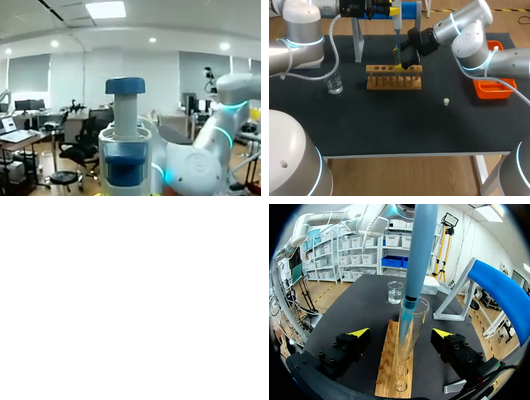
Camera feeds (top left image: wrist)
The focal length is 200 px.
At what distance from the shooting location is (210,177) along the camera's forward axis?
280 millimetres

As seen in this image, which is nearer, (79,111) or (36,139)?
(36,139)

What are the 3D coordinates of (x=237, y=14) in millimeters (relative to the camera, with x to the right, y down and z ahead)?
(1785, -1458, 2737)

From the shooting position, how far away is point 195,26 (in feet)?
11.932

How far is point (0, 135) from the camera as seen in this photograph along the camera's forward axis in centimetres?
179.2

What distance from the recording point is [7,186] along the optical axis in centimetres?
189.7

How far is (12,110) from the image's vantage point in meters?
2.815

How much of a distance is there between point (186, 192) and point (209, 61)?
18.984 ft

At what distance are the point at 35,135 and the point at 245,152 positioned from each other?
4.278 metres

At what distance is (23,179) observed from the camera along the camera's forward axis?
2166mm

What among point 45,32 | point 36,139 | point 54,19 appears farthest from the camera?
point 45,32

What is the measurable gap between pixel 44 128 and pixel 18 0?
1.915 meters

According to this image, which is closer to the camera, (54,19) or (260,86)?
(260,86)

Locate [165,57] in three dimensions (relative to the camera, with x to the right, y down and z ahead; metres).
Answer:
(0.991, -1.150, 5.437)

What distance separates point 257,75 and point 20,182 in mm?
2672

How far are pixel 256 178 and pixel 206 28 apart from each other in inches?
116.65

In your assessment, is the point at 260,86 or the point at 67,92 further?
the point at 67,92

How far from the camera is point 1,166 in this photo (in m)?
2.090

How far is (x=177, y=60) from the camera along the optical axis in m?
5.451

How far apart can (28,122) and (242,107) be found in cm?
540.5

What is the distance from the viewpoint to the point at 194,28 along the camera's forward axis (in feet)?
12.057

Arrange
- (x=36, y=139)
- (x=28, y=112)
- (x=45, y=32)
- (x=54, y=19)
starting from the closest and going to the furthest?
(x=36, y=139) < (x=54, y=19) < (x=45, y=32) < (x=28, y=112)

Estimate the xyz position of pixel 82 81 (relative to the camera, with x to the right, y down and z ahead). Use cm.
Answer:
(-133.8, -49.5, 538.8)
